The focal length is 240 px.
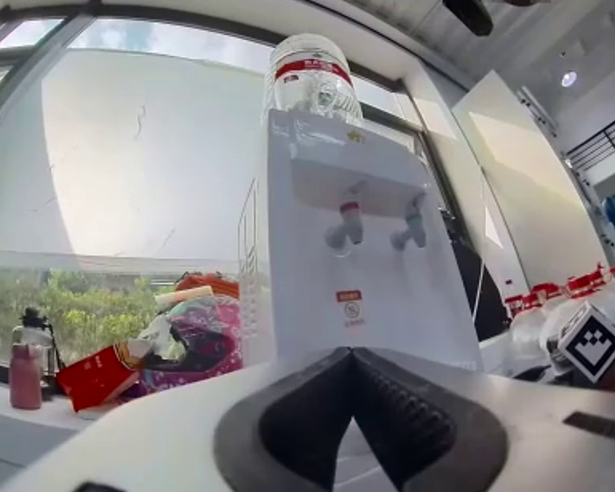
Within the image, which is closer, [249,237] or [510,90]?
[249,237]

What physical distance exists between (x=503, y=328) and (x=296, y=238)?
1167mm

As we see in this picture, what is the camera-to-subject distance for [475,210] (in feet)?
4.052

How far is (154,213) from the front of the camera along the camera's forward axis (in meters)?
0.804

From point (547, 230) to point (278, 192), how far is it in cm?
132.2

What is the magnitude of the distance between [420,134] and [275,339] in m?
1.872

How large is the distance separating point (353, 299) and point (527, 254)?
1252mm

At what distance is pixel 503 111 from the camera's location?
995mm

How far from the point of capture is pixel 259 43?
1423mm

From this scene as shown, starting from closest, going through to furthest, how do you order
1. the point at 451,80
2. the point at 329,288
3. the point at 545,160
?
1. the point at 329,288
2. the point at 545,160
3. the point at 451,80

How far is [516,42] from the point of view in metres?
1.460

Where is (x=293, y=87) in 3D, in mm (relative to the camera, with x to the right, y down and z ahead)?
(-39, -326, 443)

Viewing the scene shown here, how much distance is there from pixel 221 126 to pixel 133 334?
35.61 inches

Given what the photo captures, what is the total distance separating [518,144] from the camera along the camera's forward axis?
94.2 centimetres

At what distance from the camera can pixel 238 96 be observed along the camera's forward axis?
1138 millimetres

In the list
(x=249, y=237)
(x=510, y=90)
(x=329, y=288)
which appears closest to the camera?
(x=329, y=288)

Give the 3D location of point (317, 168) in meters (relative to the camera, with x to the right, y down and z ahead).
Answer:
(0.011, -0.097, 0.294)

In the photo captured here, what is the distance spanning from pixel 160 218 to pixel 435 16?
2.636 meters

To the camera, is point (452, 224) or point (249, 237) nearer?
point (249, 237)

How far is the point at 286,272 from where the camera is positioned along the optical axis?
0.777ft

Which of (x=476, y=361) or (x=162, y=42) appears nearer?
(x=476, y=361)

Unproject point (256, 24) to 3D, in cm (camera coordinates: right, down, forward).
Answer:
(-43.7, -159.4, 137.6)

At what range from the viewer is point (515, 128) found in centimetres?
94.7
